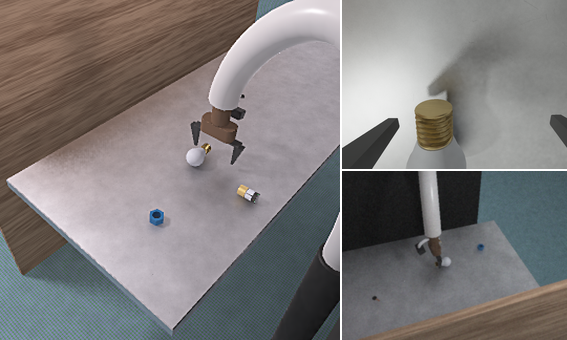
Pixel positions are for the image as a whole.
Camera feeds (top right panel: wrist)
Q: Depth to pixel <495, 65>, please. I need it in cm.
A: Roughly 11.2 centimetres.
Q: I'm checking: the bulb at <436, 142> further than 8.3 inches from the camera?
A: No.
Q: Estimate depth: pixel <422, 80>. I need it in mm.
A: Roughly 125 millimetres.
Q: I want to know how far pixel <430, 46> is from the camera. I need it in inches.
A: Roughly 4.5 inches.
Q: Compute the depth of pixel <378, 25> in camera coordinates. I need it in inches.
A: Roughly 4.5 inches.
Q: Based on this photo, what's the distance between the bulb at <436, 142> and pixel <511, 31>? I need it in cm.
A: Roughly 9.2 centimetres.
